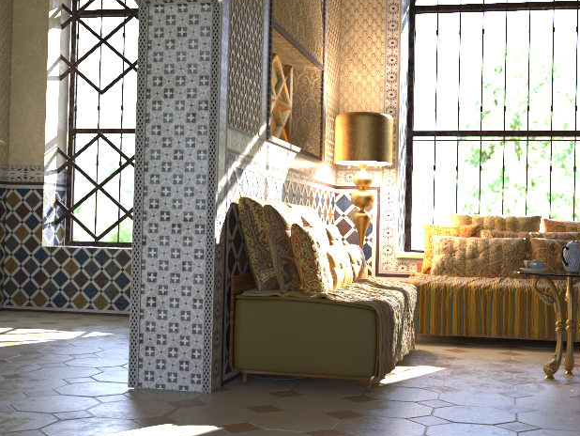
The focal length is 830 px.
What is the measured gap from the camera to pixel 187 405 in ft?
20.3

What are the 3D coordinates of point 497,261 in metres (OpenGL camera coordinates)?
(2.57, -0.54, -10.14)

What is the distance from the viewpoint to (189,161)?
6702mm

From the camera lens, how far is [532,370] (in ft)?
26.3

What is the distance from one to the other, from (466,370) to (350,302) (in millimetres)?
1885

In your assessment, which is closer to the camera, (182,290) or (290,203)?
(182,290)

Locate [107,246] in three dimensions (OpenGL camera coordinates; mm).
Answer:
(-2814, -442, -12996)

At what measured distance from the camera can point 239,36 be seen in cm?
724

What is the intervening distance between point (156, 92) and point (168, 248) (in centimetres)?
127

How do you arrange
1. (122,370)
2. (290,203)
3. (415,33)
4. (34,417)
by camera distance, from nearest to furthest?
(34,417) → (122,370) → (290,203) → (415,33)

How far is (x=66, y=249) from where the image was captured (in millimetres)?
12498

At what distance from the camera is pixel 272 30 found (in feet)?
26.7

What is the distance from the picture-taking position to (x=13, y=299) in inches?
500

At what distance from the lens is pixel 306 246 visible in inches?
275

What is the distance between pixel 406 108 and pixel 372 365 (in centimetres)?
618

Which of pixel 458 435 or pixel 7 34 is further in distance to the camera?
pixel 7 34

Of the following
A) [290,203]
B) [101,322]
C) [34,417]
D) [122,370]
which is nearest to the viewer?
[34,417]

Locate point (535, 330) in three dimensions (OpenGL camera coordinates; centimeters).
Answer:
(284, -130, -948)

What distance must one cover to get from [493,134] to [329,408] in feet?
22.5

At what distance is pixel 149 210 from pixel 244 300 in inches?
42.5

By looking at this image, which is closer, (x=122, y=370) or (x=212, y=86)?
(x=212, y=86)

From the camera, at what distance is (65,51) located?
13.1 m

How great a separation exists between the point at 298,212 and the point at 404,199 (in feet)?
12.7
